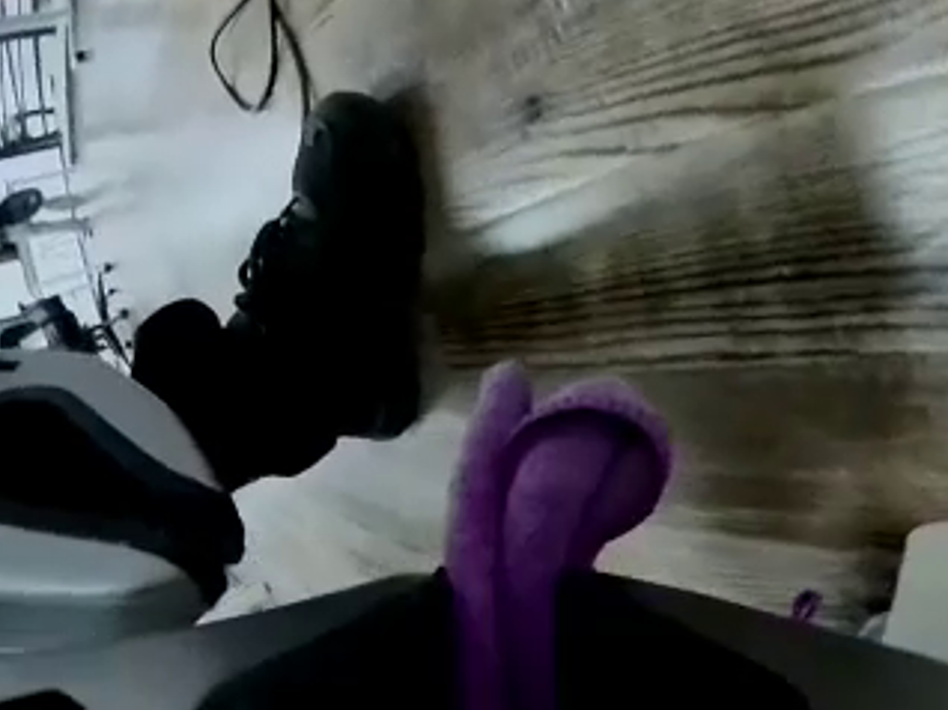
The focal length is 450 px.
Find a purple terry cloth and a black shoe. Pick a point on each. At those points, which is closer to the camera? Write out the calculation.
Purple terry cloth: pixel (555, 478), depth ~ 10.1 cm
Black shoe: pixel (332, 278), depth ~ 28.1 cm
Depths: 10.1 < 28.1
Closer to the camera: purple terry cloth
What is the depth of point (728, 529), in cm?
22.2
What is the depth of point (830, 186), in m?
0.14
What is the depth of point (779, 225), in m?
0.16
